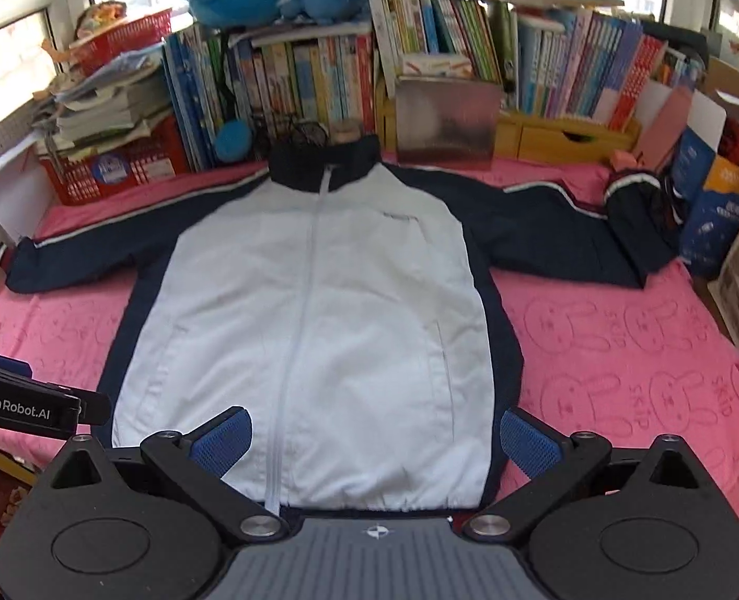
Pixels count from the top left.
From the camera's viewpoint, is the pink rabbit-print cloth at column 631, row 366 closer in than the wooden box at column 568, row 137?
yep
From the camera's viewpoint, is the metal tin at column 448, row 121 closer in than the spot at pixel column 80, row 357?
nope
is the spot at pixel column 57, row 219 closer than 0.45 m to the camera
nope
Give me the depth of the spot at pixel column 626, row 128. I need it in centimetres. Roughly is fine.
The camera is 57 cm from the spot at pixel column 626, row 128.
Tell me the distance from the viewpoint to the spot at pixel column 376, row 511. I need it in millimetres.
268 mm, roughly.
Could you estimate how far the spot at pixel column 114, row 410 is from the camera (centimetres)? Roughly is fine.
Looks like 31 cm.
